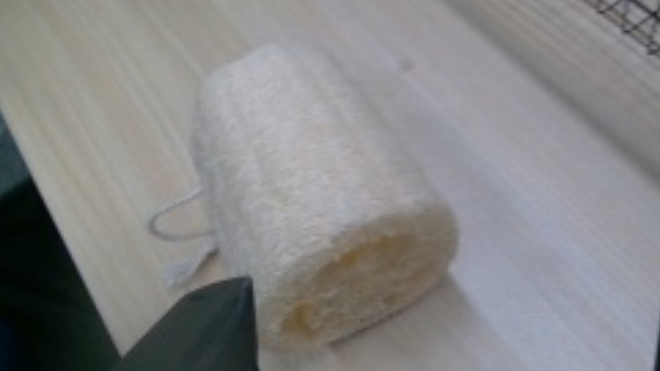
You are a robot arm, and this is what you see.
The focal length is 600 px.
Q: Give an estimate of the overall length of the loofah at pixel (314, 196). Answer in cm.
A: 9 cm.
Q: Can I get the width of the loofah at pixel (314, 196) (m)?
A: 0.06 m.
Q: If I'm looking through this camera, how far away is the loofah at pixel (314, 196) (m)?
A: 0.15 m.
